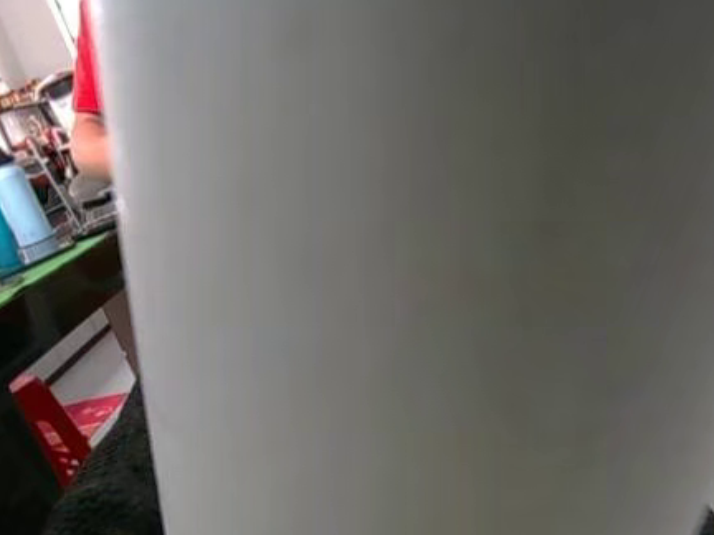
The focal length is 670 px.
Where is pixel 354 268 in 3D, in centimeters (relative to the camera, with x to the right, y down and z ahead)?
(0.0, 0.0, 6.5)

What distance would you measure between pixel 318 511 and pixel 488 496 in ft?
0.06

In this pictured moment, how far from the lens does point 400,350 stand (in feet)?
0.22

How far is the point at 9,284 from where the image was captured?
1.18m

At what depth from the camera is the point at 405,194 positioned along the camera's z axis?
2.44 inches

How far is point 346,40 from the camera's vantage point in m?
0.06

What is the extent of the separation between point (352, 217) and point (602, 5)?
27 mm

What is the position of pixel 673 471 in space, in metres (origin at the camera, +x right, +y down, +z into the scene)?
(0.036, 0.023, 0.079)

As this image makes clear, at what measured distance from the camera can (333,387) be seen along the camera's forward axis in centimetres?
6.9

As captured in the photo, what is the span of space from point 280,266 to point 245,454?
0.079 feet

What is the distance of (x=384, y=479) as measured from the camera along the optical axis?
0.237 feet

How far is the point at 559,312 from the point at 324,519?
0.04m

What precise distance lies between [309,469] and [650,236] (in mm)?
42

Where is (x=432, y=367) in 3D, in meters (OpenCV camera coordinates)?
(0.007, 0.010, 0.067)

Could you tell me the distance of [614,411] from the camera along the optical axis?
0.235ft

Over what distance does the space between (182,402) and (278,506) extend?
0.02 m

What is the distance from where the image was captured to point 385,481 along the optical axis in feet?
0.24

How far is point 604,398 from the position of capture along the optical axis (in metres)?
0.07
